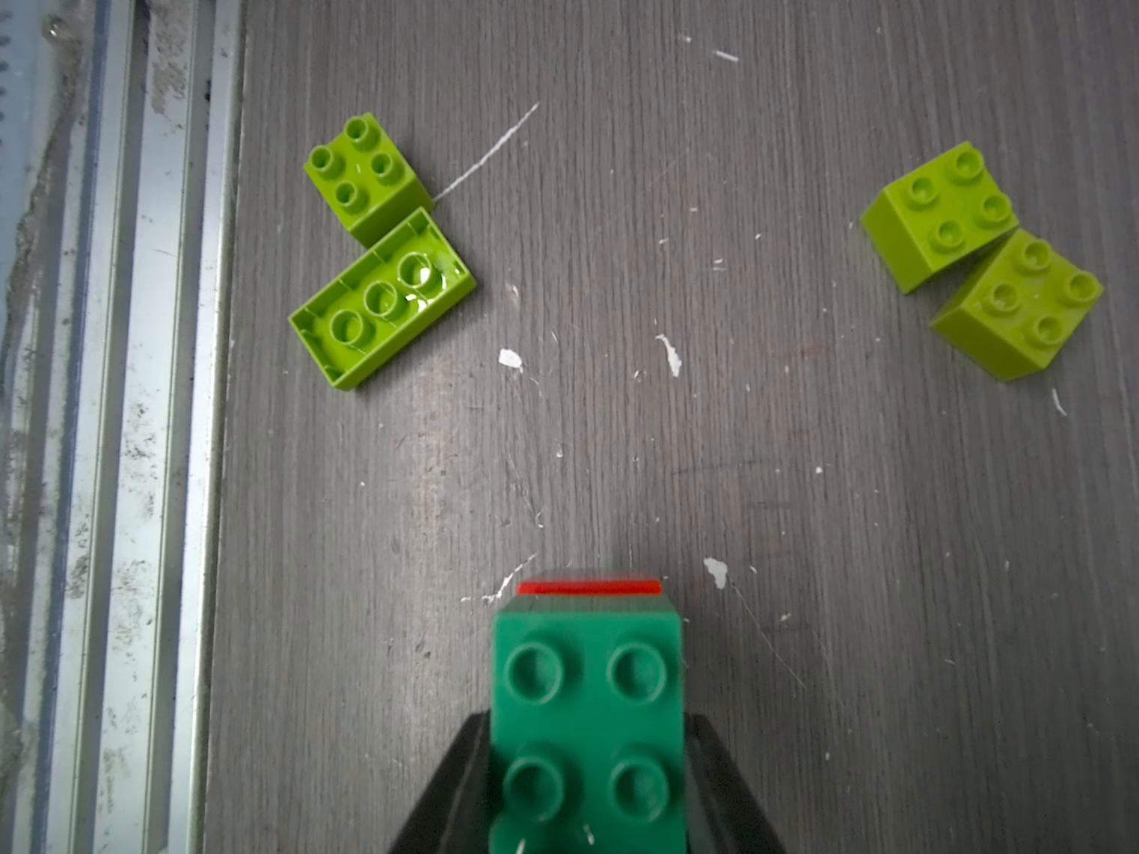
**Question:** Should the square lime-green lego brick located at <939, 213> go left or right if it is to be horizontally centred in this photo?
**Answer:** left

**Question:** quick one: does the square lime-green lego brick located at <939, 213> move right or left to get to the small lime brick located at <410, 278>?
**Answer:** left

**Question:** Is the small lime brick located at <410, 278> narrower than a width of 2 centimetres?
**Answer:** no

